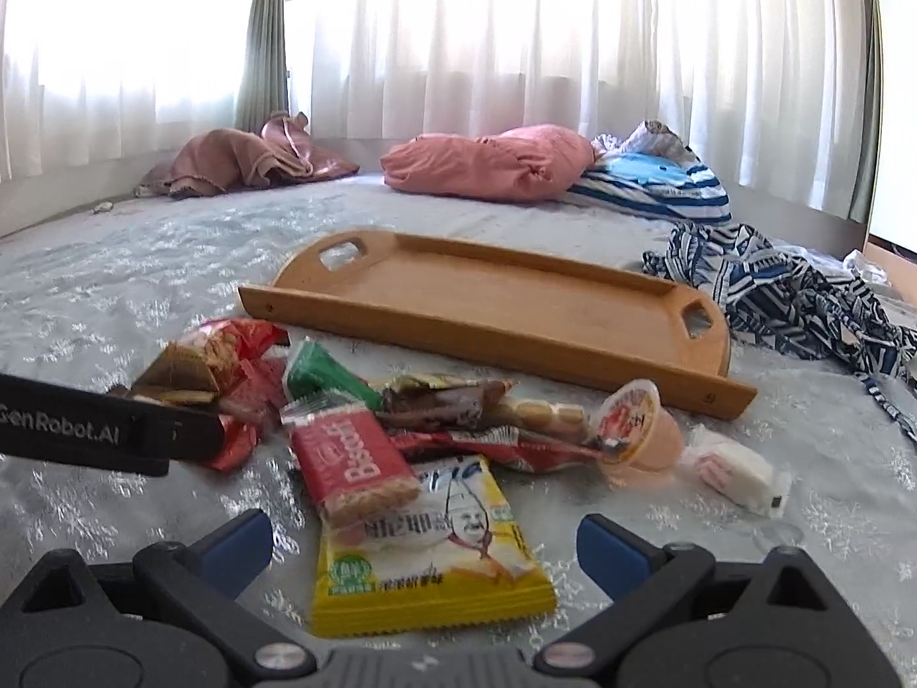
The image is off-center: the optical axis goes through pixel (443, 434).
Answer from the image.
What is the position of the nut packet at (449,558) in cm, measured from the camera along the axes x right, y down, z forward?
Answer: (0.7, 5.2, 15.4)
